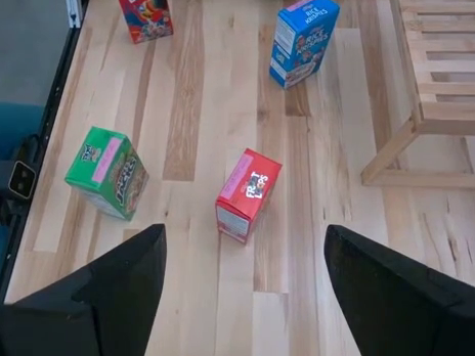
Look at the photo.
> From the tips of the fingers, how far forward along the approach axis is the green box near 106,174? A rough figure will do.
Something like 10 in.
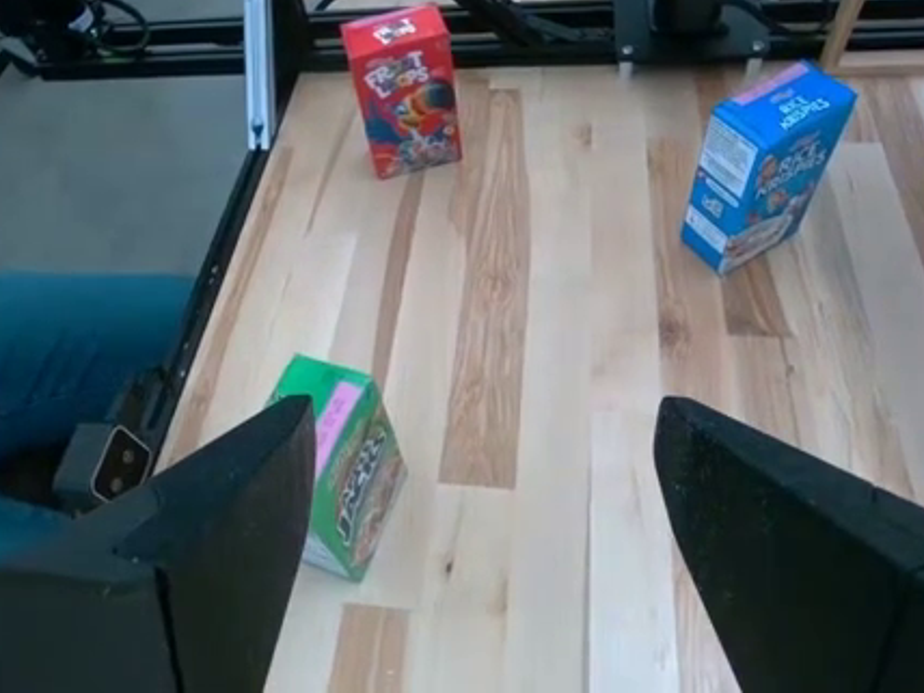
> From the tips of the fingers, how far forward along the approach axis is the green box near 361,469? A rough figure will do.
Something like 8 in.
